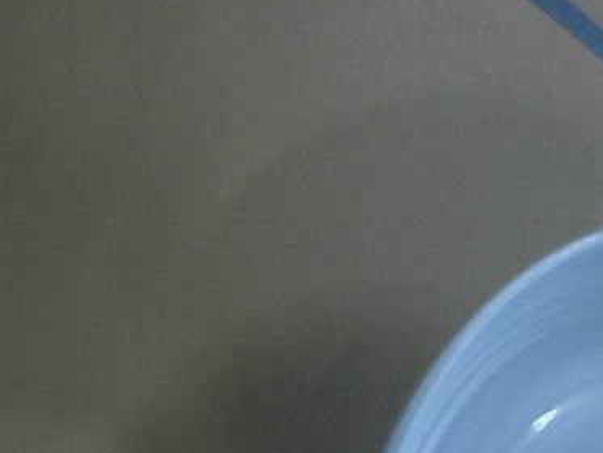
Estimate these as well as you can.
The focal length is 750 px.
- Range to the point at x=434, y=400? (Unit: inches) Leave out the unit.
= 7.2
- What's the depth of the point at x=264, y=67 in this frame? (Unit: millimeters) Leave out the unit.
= 223
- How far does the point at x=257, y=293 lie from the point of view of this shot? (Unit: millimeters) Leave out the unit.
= 218
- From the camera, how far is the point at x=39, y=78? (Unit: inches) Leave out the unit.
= 7.8
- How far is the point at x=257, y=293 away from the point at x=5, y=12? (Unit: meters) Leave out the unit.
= 0.100
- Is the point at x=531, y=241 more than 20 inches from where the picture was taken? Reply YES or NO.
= NO
